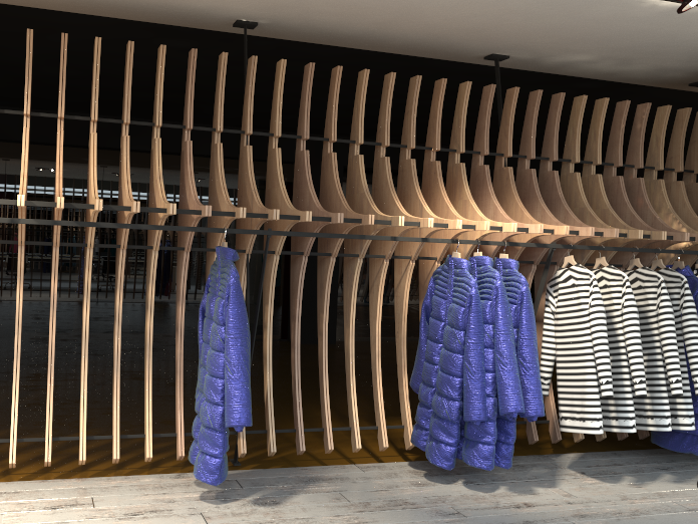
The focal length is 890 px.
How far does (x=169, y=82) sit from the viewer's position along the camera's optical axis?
8810 mm

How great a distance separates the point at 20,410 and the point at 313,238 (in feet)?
10.3

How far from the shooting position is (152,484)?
16.4ft

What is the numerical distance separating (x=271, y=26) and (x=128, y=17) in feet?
2.98

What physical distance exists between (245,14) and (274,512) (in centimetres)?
298

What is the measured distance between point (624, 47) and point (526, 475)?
9.45ft

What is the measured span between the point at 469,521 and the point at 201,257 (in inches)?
328

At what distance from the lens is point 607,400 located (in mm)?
5495

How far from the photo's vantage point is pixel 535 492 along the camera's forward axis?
5106mm

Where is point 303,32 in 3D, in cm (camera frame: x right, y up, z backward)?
(-30, 153, -592)

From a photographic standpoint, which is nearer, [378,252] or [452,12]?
[452,12]

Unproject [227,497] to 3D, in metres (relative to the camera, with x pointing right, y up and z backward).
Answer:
(-0.65, -1.26, -4.80)

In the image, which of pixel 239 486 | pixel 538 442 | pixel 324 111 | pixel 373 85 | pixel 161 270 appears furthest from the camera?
pixel 161 270

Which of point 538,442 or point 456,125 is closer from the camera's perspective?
point 456,125

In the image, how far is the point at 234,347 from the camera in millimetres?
4536

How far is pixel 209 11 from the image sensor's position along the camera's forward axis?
5493 millimetres

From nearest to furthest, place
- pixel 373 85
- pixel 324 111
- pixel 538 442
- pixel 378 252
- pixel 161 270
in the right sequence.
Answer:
pixel 378 252, pixel 538 442, pixel 373 85, pixel 324 111, pixel 161 270

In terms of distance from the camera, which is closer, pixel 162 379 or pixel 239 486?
pixel 239 486

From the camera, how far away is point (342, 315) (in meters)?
13.0

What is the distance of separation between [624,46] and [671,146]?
46.1 inches

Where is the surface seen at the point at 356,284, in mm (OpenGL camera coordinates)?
(50, -146, -5756)

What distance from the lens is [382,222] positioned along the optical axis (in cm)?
515

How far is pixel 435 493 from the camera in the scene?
197 inches
